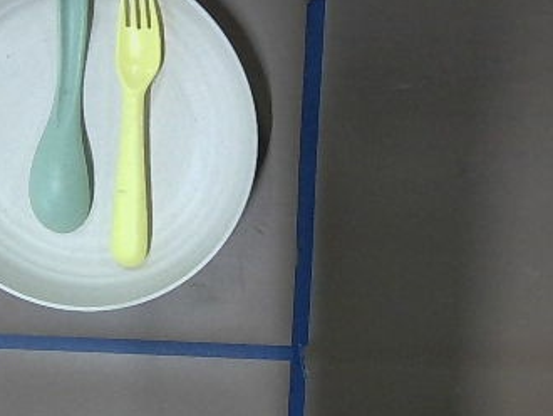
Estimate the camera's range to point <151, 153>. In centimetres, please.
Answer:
45.4 cm
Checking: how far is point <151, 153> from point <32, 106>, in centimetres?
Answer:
7.4 cm
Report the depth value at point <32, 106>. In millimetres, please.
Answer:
447 mm
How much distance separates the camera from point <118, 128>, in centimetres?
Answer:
45.1 cm
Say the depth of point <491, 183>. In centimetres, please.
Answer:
45.9 cm
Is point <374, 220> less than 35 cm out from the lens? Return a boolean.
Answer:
false
